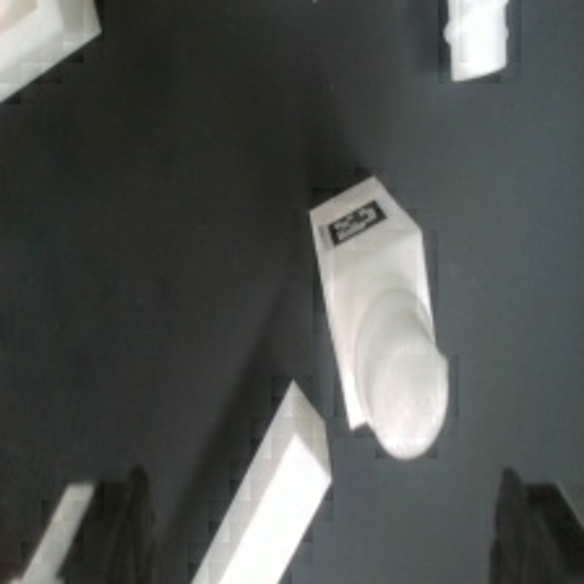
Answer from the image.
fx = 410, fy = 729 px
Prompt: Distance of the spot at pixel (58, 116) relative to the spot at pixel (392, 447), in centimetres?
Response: 15.6 cm

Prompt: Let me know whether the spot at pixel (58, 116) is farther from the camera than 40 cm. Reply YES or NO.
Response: NO

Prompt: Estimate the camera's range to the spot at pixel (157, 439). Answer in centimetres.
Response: 20.0 cm

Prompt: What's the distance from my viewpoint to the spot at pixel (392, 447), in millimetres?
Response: 107 mm

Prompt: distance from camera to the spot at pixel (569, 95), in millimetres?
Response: 183 mm

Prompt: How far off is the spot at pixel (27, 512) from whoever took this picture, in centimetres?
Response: 20.3 cm

